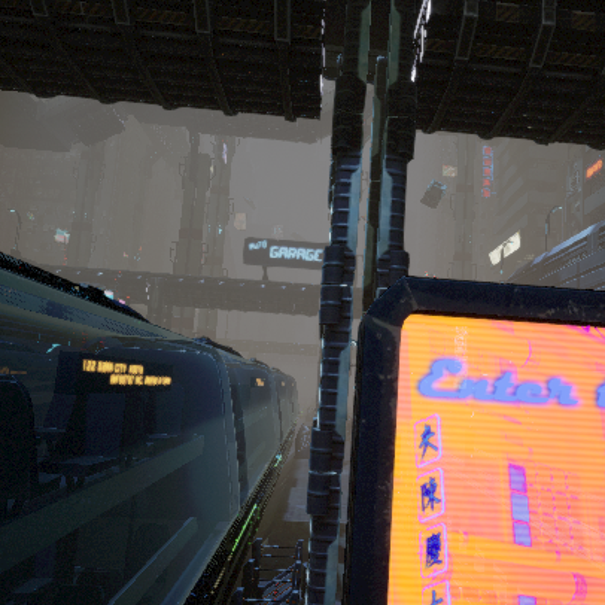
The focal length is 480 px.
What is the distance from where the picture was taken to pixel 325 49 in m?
11.5

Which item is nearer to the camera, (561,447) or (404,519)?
(404,519)

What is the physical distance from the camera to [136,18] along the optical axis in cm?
871

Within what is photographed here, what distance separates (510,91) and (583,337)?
62.1 feet

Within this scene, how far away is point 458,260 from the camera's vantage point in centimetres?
5895

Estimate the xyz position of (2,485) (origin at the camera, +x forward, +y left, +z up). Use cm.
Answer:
(307, 183, -114)

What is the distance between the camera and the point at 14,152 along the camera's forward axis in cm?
8546

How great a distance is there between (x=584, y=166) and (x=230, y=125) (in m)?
34.6

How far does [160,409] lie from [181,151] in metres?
82.4

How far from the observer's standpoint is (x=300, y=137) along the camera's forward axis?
47331mm

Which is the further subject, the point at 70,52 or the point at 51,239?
the point at 51,239

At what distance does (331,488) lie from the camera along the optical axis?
7258 mm

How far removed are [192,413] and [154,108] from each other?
46043 millimetres

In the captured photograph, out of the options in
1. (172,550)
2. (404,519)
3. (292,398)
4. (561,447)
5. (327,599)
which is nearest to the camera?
(172,550)

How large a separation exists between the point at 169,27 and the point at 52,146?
4704cm

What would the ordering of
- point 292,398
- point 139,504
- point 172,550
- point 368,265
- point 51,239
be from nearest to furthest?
point 172,550 → point 139,504 → point 368,265 → point 292,398 → point 51,239

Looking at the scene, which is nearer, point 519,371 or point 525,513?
point 525,513

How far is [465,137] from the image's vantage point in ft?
203

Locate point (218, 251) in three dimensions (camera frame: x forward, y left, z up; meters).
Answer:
(60.18, 9.93, 6.02)

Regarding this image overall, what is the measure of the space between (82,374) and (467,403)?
42.1 m

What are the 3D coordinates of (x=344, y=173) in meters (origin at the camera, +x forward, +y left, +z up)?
(8.15, -0.76, 2.14)

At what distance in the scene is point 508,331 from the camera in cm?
3317

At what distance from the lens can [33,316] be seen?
149ft
